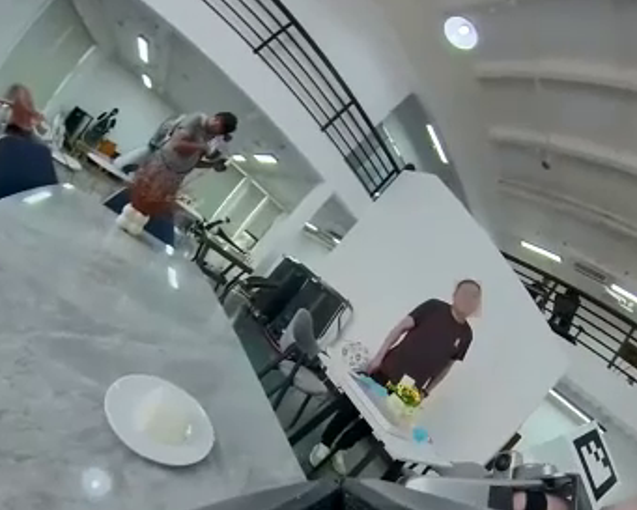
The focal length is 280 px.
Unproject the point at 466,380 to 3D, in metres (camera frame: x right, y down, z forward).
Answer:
(1.460, 1.160, 2.353)

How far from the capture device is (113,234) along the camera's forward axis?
751 millimetres

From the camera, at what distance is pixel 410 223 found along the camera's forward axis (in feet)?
13.513

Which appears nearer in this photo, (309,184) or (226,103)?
(226,103)

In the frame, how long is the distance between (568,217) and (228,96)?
644.1 centimetres

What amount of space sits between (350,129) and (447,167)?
260.8cm

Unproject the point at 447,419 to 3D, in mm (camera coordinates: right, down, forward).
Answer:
(1241, 1504, 2197)

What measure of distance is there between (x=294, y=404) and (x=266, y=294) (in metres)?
1.848

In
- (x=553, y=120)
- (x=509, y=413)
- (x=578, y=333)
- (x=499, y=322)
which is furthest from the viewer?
(x=553, y=120)

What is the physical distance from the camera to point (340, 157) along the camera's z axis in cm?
461.3

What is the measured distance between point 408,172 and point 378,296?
2.540 m

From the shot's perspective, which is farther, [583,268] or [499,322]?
[583,268]

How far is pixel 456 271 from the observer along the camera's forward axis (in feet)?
10.451

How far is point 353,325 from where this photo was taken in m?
3.490

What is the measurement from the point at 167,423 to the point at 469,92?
21.315 ft

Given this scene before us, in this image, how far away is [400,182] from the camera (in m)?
4.877

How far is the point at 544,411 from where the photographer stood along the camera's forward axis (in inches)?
112.95

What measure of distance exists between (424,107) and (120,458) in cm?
591.1

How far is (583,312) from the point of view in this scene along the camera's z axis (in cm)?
335.3

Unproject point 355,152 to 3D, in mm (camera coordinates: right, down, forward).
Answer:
(592, -1705, 4740)

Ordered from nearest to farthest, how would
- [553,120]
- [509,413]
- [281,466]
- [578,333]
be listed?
[281,466] → [509,413] → [578,333] → [553,120]

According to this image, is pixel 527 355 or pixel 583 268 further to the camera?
pixel 583 268

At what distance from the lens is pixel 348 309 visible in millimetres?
3637
